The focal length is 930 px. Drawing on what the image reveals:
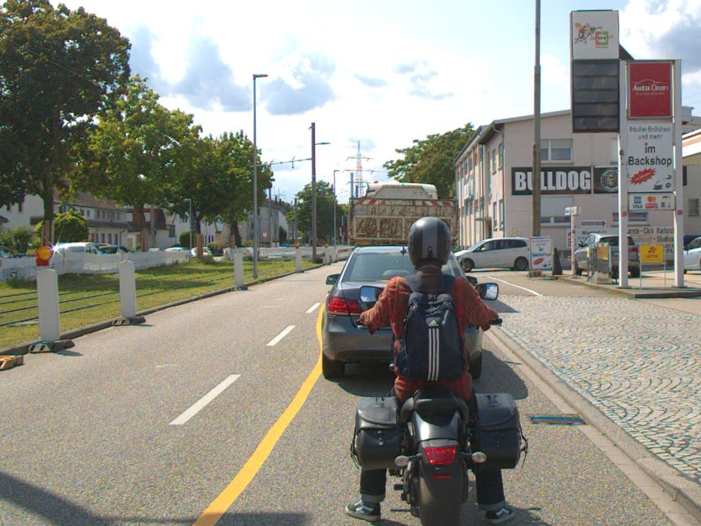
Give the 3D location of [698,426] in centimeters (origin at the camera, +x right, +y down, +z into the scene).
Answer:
(286, 128, 749)

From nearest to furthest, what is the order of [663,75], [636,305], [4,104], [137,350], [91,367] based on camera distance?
[91,367] → [137,350] → [636,305] → [663,75] → [4,104]

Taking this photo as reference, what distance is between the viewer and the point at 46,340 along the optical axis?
48.3 feet

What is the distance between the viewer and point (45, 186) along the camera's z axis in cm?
4339

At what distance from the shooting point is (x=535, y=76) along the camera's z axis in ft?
119

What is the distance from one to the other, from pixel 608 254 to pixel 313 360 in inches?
955

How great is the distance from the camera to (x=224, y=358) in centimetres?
1282

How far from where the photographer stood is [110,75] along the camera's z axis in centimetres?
4395

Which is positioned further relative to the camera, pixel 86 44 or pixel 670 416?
pixel 86 44

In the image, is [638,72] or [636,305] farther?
[638,72]

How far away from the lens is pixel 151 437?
759 centimetres

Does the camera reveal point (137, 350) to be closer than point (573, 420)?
No

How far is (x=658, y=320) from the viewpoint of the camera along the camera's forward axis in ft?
53.6

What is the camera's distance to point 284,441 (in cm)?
748

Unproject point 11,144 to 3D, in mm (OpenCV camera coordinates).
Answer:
(-13563, -4520, 38391)

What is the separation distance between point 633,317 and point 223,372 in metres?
8.90

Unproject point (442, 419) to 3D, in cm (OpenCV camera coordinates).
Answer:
(44, 72, 449)

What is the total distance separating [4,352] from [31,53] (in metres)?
28.9

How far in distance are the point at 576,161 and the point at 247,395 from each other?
42.1 metres

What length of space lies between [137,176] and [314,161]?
17.0 m

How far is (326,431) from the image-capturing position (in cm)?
784

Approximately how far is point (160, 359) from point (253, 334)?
298 cm

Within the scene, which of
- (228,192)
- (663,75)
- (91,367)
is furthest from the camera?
(228,192)
